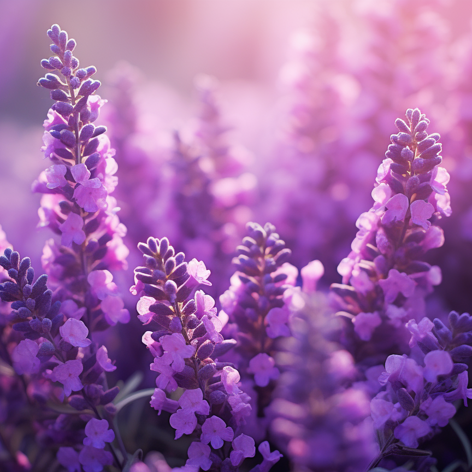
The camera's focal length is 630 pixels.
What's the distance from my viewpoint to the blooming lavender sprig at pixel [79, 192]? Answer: Roughly 12.6 cm from the viewpoint.
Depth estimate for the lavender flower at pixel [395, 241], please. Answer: Depth: 13.0 cm.
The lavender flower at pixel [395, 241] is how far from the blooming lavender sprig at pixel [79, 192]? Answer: Somewhere around 6.6 cm.
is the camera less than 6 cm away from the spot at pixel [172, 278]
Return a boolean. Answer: false
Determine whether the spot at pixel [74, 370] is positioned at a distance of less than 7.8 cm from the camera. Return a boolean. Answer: false
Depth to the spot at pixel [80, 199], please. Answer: 12.6 cm or so.
